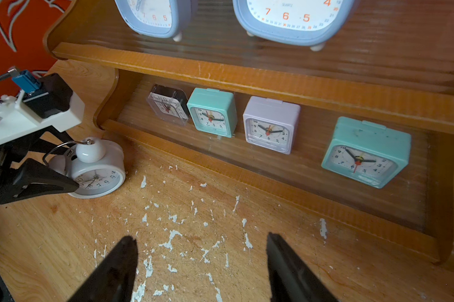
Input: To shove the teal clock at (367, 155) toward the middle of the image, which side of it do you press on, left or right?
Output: Right
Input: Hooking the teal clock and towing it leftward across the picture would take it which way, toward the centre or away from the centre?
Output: Toward the centre
